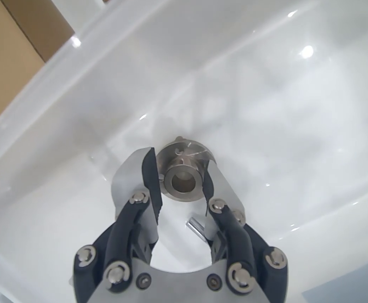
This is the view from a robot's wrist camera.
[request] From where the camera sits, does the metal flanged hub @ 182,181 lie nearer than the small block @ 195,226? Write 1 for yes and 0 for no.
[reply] 1
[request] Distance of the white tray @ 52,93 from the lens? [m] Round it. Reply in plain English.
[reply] Relative to the camera, the white tray @ 52,93 sits at a depth of 0.13 metres.
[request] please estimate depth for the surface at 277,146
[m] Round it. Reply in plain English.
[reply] Relative to the camera, the surface at 277,146 sits at a depth of 0.14 metres.
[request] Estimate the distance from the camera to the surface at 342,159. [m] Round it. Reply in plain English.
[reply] The camera depth at the surface at 342,159 is 0.14 metres.
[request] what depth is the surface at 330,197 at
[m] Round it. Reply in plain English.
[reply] The surface at 330,197 is at a depth of 0.15 metres.
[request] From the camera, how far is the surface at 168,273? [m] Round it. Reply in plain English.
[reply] The camera sees the surface at 168,273 at a depth of 0.06 metres.
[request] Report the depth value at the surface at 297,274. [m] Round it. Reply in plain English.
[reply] The picture puts the surface at 297,274 at a depth of 0.18 metres.
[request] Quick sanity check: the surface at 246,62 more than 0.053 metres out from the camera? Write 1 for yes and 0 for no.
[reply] 1
